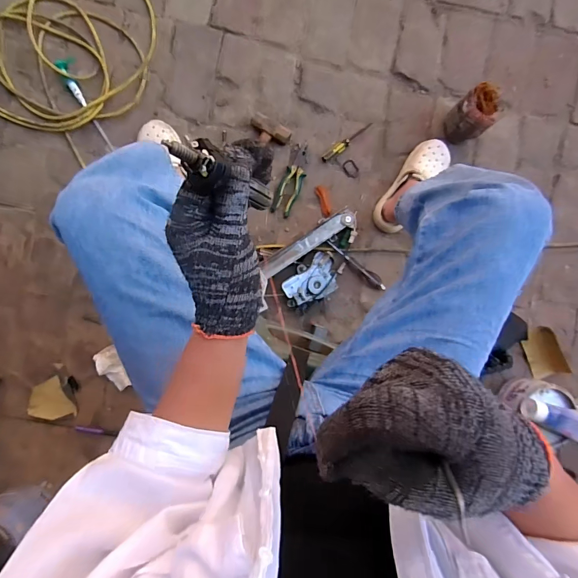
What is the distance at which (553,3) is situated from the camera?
0.967m

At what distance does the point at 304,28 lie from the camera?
0.932m

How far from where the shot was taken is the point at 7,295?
895mm

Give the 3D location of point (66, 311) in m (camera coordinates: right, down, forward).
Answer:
(-0.538, 0.055, 0.893)

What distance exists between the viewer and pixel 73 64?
883 mm

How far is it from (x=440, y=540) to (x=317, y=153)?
858 millimetres

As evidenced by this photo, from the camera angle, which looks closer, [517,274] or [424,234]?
[517,274]

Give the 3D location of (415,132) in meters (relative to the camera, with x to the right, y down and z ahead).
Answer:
(0.321, -0.397, 0.933)

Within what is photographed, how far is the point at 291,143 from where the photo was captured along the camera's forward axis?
36.86 inches

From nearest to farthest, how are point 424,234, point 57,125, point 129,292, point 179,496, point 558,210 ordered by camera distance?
point 179,496 < point 129,292 < point 424,234 < point 57,125 < point 558,210

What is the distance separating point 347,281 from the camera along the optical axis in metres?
0.932

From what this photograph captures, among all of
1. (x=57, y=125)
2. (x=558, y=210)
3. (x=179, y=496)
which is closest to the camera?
(x=179, y=496)

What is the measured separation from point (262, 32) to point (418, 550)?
109.3 centimetres

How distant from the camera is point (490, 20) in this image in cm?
96.4

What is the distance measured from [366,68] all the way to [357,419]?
1004mm

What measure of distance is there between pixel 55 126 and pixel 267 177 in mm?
829

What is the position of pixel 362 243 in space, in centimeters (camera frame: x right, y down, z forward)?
(18.6, -11.6, 93.4)

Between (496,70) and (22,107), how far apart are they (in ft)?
3.917

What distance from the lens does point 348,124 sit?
3.083 feet

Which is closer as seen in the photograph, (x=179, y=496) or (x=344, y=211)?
(x=179, y=496)

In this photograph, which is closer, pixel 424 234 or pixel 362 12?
pixel 424 234

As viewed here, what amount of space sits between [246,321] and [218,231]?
0.075 metres

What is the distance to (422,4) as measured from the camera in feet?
3.108
